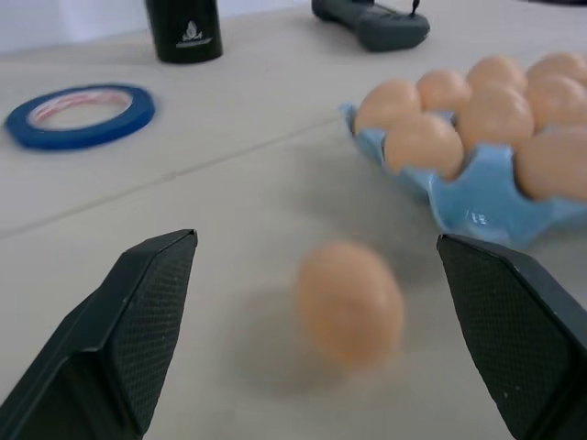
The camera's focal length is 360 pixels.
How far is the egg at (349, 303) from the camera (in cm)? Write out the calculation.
Physical size ≈ 4.3 cm
Edge pixels: (324, 246), (376, 364)
Size in pixels = √((376 - 324)² + (364 - 246)²) = 129 px
Depth = focal length × physical size / size in pixels = 360 × 4.3 / 129 = 12.0 cm
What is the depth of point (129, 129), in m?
0.28
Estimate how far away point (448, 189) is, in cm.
17.5
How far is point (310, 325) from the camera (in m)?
0.12
